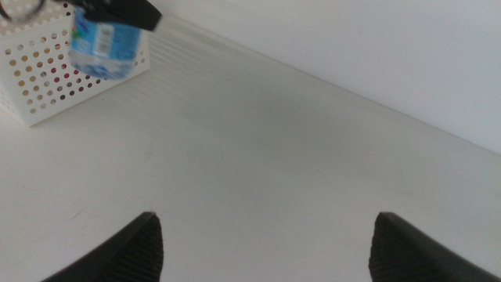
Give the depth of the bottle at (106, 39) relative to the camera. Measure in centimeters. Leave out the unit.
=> 34.1
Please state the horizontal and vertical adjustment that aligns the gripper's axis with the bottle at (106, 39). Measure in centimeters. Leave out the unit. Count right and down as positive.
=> [-14.6, -4.3]
